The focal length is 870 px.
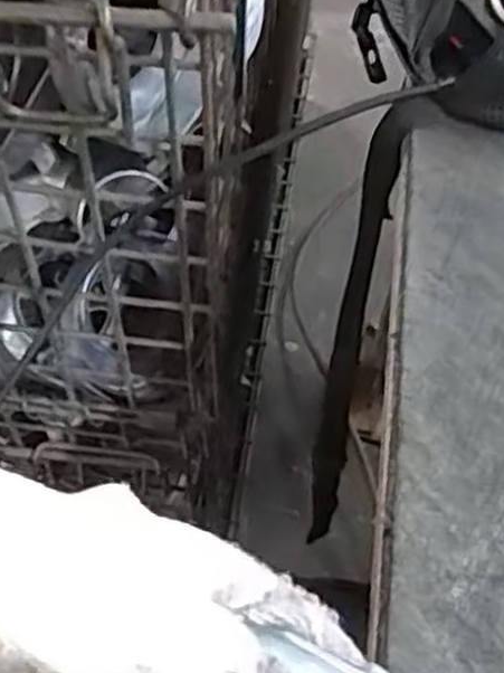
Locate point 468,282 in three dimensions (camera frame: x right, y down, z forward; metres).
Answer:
(0.100, -0.025, 0.401)

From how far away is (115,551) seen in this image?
0.734 feet

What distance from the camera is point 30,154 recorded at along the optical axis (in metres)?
0.526

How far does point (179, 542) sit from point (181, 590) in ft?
0.050

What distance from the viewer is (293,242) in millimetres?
1443

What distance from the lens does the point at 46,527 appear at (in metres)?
0.226

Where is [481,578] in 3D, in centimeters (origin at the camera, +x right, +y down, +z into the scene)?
(8.7, 9.2, 32.8)

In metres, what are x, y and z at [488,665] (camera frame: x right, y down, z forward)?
(0.085, 0.119, 0.312)

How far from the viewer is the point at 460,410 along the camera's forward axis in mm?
365

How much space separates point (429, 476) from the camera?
34.8 centimetres

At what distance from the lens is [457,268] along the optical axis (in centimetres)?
40.5

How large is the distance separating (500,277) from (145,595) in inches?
9.92

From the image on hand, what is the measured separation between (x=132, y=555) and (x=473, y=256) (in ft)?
0.812

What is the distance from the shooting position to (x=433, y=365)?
0.376 metres

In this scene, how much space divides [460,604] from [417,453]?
0.061 metres

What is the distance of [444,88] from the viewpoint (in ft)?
1.480
